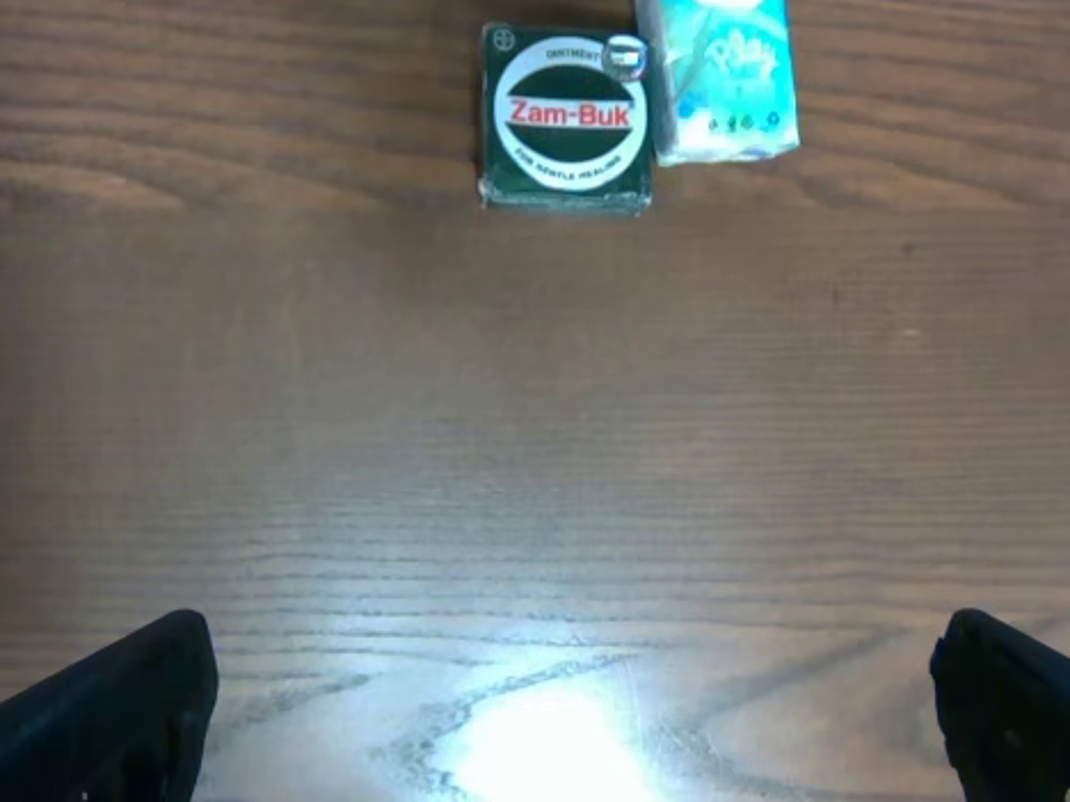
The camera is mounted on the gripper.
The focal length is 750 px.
For my lab report, what is the width of the green Zam-Buk box?
1. 11.6 centimeters
2. 6.0 centimeters
2

Estimate how far the teal packet at pixel <714, 21> lies from the green Zam-Buk box at pixel <568, 126> in the physical scene.
1. 12.2 centimeters
2. 6.5 centimeters
2

Estimate how far from the lens the teal packet at pixel <714, 21> is.
1. 14.6 centimeters
2. 48.7 centimeters
3. 26.7 centimeters
3

